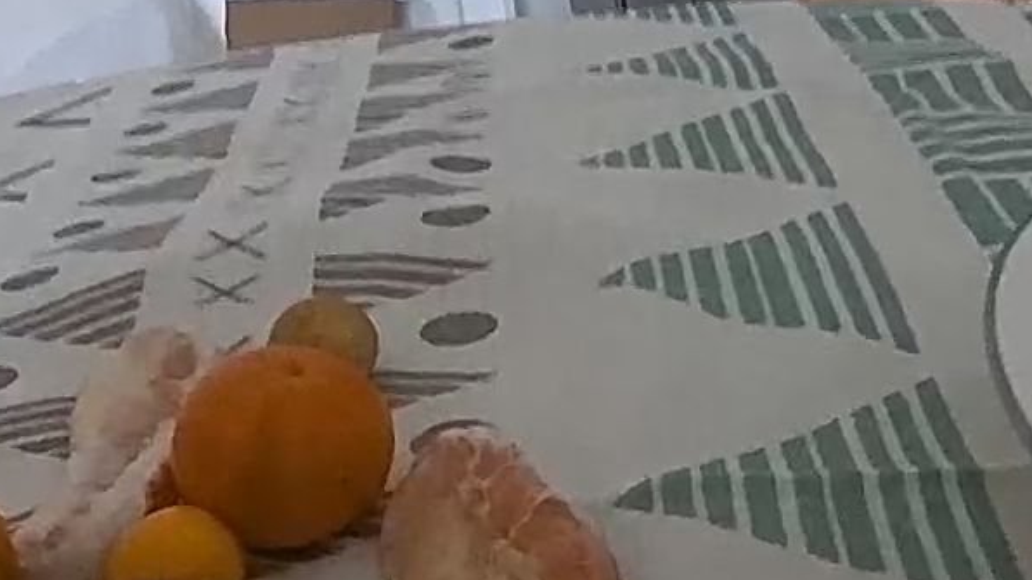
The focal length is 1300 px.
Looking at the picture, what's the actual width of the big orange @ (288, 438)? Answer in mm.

43 mm

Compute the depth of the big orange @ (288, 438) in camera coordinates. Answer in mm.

246 mm

